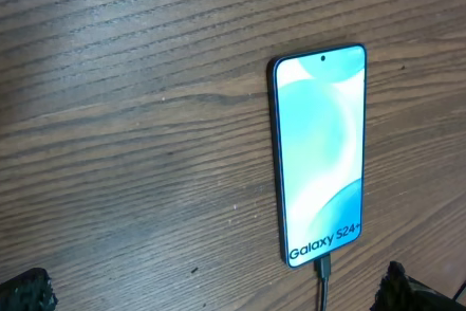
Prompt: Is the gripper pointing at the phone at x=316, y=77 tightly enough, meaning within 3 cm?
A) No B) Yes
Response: A

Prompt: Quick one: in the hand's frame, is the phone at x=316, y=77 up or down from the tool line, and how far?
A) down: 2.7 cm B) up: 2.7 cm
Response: B

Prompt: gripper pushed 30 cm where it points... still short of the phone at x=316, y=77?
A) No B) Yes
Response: A

